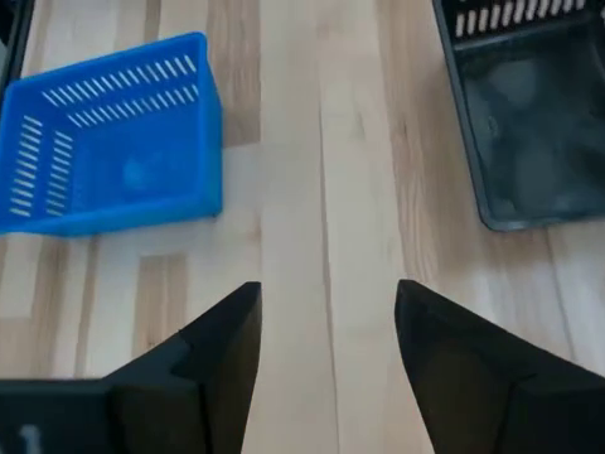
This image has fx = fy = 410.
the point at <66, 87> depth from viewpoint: 11.2 in
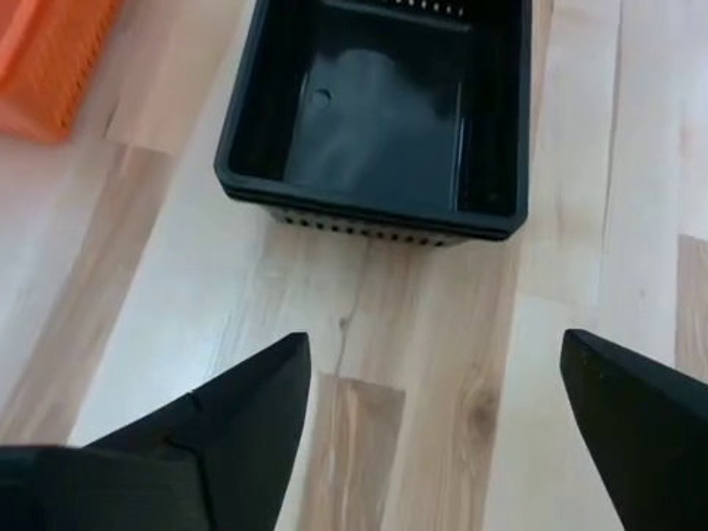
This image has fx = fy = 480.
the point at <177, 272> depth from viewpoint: 8.8 in
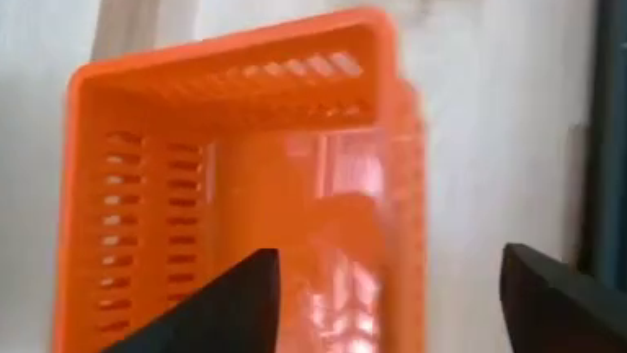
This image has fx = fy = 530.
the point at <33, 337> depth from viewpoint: 9.2 in
